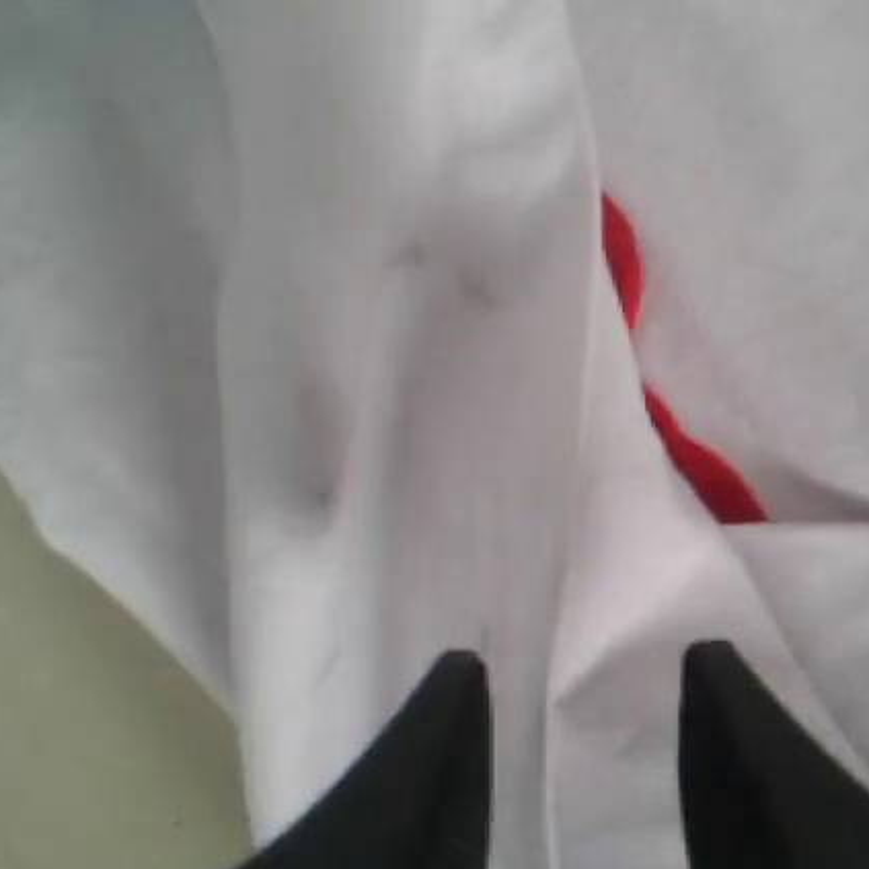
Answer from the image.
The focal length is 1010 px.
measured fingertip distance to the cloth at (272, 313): 89 millimetres
